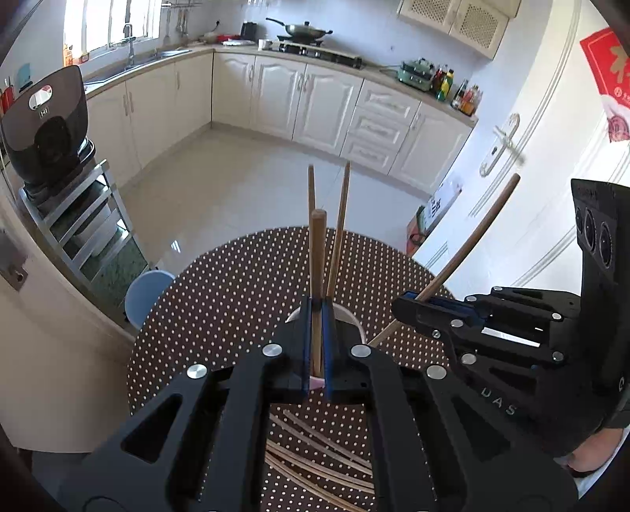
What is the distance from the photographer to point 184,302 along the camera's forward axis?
0.290 meters

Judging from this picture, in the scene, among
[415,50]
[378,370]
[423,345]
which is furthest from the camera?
[415,50]

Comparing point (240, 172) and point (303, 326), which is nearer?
point (303, 326)

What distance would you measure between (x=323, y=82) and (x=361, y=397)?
5.653 feet

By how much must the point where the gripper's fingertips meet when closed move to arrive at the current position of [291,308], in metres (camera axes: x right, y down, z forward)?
(-0.034, 0.056, 0.195)

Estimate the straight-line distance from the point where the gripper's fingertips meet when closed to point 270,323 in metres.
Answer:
0.197

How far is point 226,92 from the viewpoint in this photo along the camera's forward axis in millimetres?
1580

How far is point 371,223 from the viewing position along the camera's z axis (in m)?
1.463

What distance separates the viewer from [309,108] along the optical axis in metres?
1.544

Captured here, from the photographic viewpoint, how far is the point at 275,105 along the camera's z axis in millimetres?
1593

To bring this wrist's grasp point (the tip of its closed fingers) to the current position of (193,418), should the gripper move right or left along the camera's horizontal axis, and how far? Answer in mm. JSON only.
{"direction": "left", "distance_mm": 33}

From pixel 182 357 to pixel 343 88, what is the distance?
1.650 meters

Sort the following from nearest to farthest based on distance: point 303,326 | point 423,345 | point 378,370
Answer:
point 378,370 → point 303,326 → point 423,345

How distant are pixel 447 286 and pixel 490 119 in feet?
3.513

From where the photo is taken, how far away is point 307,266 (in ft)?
1.223

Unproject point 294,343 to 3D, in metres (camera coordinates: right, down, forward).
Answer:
(-0.008, 0.038, 0.086)

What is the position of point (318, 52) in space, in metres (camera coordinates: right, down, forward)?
(0.013, -1.344, 1.328)

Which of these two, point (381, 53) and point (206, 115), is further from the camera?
point (206, 115)

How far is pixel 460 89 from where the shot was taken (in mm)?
1193

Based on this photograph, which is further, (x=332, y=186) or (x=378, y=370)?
(x=332, y=186)

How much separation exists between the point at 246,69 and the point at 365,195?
4.271ft

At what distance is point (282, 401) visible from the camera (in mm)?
68

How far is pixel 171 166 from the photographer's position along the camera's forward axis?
141.9 cm

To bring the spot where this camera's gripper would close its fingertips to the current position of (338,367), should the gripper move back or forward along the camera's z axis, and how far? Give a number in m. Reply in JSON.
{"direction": "back", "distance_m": 0.056}

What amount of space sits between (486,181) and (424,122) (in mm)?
985

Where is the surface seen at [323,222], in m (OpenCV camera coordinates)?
(0.003, -0.009, 0.109)

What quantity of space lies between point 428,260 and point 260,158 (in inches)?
52.12
